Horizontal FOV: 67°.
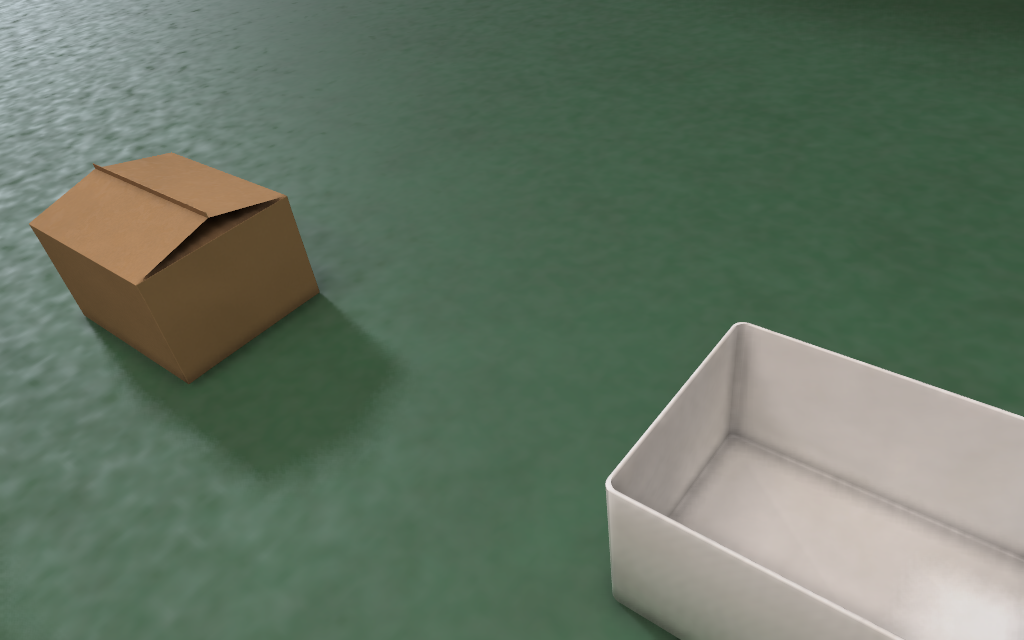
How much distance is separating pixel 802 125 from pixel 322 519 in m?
1.841

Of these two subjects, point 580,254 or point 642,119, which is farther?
point 642,119

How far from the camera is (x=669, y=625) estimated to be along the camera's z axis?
116.1cm

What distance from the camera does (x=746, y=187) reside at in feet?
7.023

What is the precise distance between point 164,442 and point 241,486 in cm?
24.7

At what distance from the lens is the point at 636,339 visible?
1707 millimetres

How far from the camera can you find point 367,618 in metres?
1.259

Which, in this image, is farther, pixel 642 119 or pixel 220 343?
pixel 642 119

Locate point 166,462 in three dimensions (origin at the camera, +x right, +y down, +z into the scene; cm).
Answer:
(-70.9, 29.2, 158.5)

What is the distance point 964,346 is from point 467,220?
4.117ft

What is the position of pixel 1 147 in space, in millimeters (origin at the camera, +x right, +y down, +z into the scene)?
(-1985, -671, 3006)

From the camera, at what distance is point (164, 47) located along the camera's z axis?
12.297 ft

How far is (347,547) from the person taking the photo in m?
1.371

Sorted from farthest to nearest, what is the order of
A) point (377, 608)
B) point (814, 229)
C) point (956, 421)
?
point (814, 229), point (377, 608), point (956, 421)

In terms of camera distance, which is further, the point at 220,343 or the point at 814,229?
the point at 814,229

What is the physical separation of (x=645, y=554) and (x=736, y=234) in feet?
3.639

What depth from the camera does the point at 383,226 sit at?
7.244ft

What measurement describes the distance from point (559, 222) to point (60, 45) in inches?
129.57

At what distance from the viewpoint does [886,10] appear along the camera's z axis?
119.05 inches

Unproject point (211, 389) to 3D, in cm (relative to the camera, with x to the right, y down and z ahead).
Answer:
(-67.9, 15.7, 174.6)

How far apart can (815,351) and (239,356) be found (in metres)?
1.276

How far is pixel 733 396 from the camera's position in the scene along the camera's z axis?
1392mm

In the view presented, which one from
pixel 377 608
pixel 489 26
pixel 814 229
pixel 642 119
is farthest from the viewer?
pixel 489 26
